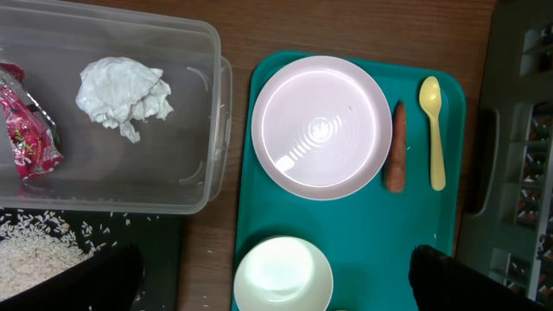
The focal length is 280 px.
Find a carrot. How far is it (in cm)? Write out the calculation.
Location: (397, 148)
Edge pixels: (394, 193), (400, 100)
Apparent span = √((400 - 394)² + (193 - 100)²) = 93 px
Physical span ≈ 12.8 cm
Depth = focal length · physical span / apparent span = 280 · 12.8 / 93 = 38.5 cm
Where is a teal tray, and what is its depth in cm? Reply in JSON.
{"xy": [379, 242], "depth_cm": 39.5}
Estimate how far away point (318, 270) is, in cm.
37.1
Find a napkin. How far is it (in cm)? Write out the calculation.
Location: (123, 93)
Edge pixels: (107, 128), (141, 64)
Apparent span = √((141 - 107)² + (128 - 64)²) = 72 px
Physical span ≈ 8.7 cm
Depth = focal length · physical span / apparent span = 280 · 8.7 / 72 = 33.8 cm
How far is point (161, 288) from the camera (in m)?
0.360
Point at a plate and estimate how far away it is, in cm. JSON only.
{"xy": [321, 127], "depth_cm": 38.1}
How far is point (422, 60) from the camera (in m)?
0.402
